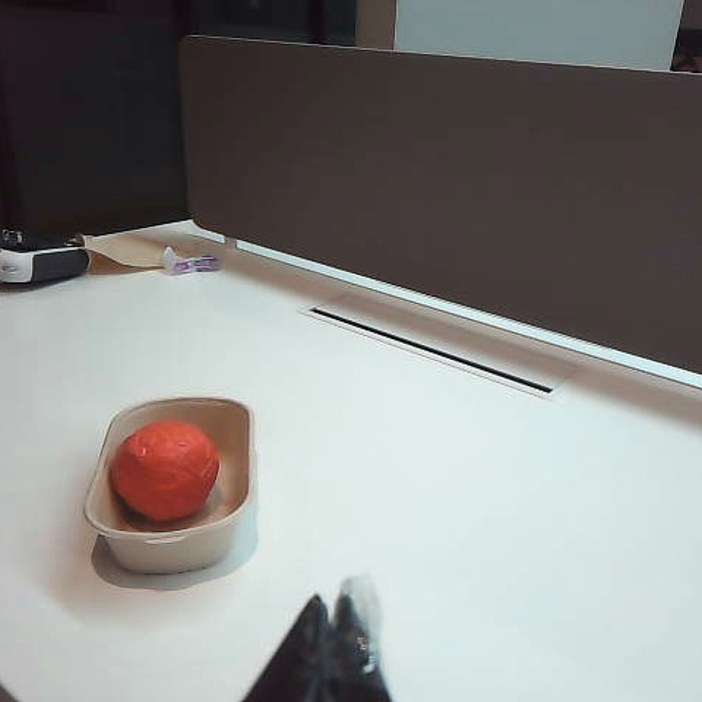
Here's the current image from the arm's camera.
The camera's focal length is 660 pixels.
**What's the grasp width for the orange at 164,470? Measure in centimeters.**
7.5 centimeters

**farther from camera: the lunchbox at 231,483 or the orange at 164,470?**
the lunchbox

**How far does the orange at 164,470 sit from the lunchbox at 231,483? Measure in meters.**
0.085 meters

